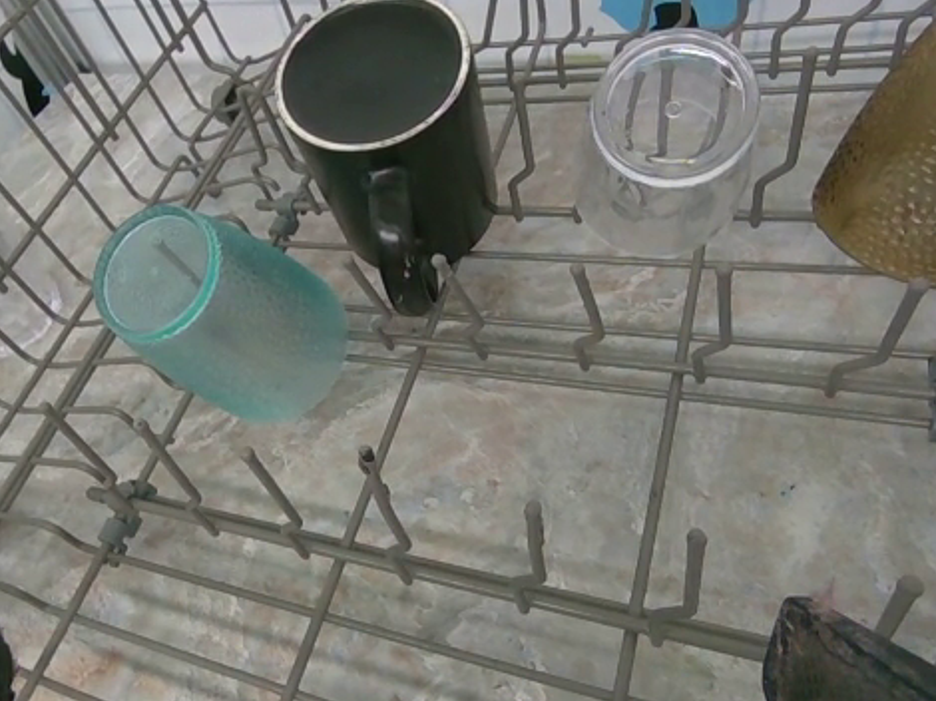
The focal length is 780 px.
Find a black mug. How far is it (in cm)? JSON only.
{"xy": [393, 98], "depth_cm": 30.0}
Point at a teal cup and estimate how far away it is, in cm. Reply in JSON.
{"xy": [224, 309], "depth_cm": 28.4}
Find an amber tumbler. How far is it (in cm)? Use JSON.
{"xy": [921, 120], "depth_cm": 24.2}
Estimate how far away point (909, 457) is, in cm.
29.1
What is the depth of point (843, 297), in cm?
33.9
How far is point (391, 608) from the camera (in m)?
0.317
